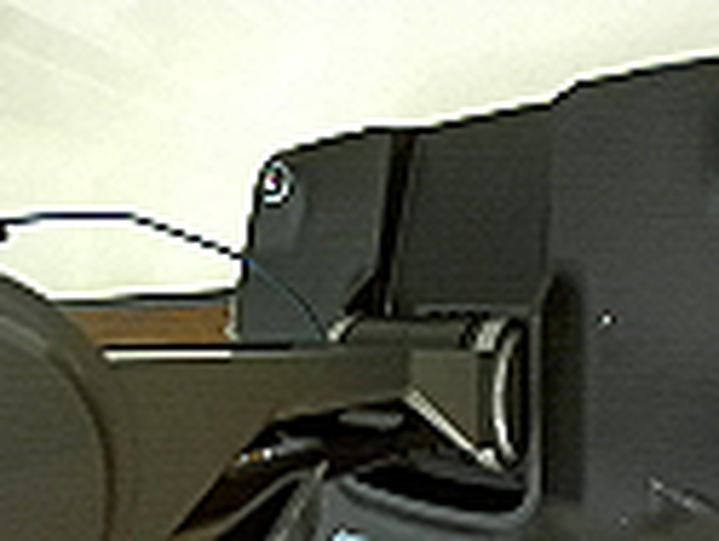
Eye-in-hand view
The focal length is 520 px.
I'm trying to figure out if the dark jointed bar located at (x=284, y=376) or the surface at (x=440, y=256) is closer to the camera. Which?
the dark jointed bar located at (x=284, y=376)

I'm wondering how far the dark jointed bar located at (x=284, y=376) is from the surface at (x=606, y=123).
14.9 inches

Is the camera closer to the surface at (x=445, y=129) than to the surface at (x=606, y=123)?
no

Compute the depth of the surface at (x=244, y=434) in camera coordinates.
8.8 inches

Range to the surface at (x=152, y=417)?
7.5 inches

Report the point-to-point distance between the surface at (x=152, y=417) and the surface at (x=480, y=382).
10.1 inches

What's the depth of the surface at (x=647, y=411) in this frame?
15.5 inches

